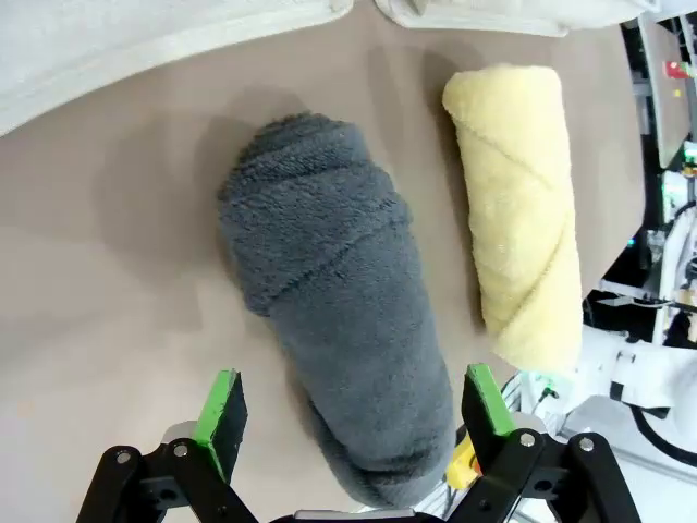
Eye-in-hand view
Now determine: the spot at column 461, row 476 or the grey towel at column 326, row 305, which is farther from the camera?
spot at column 461, row 476
Estimate how far from the lens the yellow towel at column 517, row 208 is. Use inches. Leave out the unit.
9.0
How far are the grey towel at column 326, row 305 and the yellow towel at column 517, row 208 from each other, in inches? Leave out the unit.
5.9
Which of these two is further from the camera: the spot at column 454, row 251, the spot at column 237, row 304?
spot at column 454, row 251
Please report the distance between the lens and the spot at column 185, row 398. Use inches. Leave out the unit.
7.3
Please compute the straight-line distance between the spot at column 452, row 33 and the spot at column 237, row 304. Use inches. Leave out the unit.
9.5
Tell me how far into the scene the spot at column 503, row 177 sits, measured from the camera. Use inches. Leave out the unit.
8.9
In this picture, how far from the camera is the spot at column 452, row 33, in inches? Leave out the unit.
9.9
